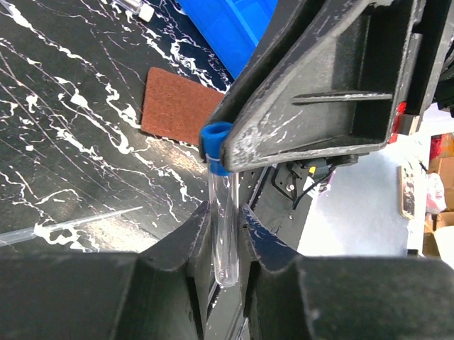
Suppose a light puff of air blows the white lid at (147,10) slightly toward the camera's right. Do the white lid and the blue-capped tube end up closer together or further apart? closer together
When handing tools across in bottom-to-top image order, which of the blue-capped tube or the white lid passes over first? the blue-capped tube
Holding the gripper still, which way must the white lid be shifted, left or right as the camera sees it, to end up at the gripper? right
